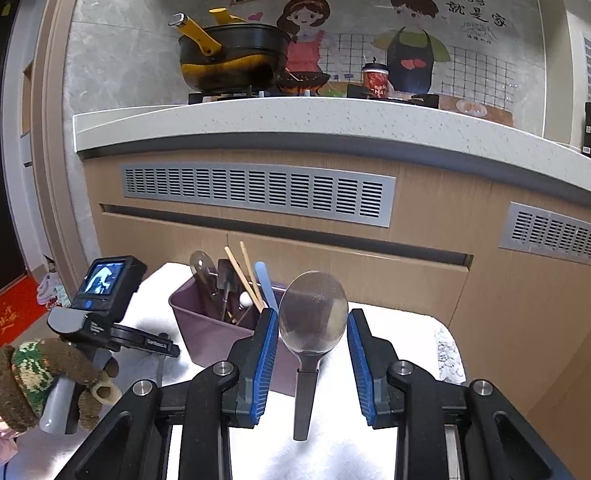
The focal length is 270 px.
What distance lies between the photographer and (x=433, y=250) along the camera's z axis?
40.0cm

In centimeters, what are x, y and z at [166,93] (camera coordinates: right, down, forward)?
(-48.4, -53.8, 82.4)

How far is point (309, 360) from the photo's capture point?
0.408 feet

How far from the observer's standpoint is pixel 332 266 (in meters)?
0.46

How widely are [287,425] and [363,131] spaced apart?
37.6 centimetres

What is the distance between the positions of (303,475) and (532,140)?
498 mm

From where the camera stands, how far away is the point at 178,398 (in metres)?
0.07

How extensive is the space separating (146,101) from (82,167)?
32.9cm

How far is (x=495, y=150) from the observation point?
283 mm

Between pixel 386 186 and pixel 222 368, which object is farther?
pixel 386 186

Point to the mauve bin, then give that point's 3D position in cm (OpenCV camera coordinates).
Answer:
(207, 334), at (-10.1, 10.7, 28.8)

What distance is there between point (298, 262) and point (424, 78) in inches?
29.51

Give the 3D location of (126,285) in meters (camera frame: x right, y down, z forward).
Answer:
(-0.175, 0.046, 0.242)

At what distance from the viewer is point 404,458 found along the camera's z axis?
0.04 m

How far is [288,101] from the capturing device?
353mm

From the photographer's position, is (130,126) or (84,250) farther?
(84,250)

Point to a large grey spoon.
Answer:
[314,308]

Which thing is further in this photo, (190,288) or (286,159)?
(286,159)

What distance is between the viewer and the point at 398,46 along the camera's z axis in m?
0.70
